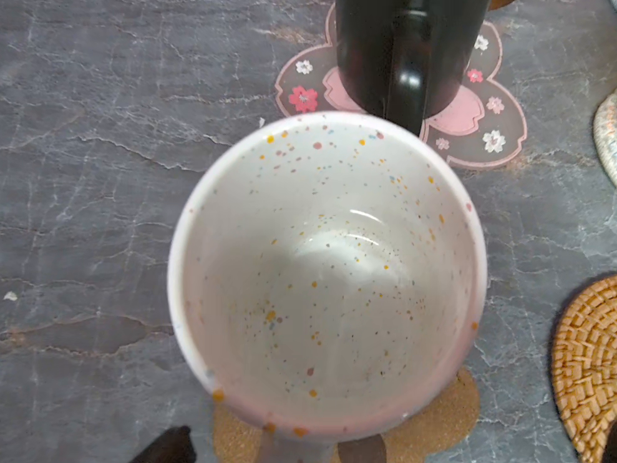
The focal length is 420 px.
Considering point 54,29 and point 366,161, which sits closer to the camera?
point 366,161

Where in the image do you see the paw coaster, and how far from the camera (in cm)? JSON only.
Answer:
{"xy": [406, 458], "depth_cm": 18.8}

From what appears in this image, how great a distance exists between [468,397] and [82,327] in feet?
0.61

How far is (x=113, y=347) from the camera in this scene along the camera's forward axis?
22.4 centimetres

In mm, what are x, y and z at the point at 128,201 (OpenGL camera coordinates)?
(-91, 16, -249)

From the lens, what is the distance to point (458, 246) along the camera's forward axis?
0.425 feet

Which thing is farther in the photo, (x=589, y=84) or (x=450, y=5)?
(x=589, y=84)

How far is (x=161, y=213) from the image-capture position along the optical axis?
0.24 meters

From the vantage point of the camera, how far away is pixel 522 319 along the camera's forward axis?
206mm

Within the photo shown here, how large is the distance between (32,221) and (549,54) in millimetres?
321

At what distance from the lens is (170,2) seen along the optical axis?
0.29 metres

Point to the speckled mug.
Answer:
(328, 276)

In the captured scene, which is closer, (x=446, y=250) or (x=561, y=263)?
(x=446, y=250)

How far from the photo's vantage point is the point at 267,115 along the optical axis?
26.0 centimetres

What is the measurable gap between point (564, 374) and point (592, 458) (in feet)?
0.12

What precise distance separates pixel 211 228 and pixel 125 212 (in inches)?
4.90

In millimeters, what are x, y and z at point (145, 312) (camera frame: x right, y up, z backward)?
(-75, -36, -228)

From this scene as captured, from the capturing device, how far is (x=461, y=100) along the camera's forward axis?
25.0 centimetres

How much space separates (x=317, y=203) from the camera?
170 mm
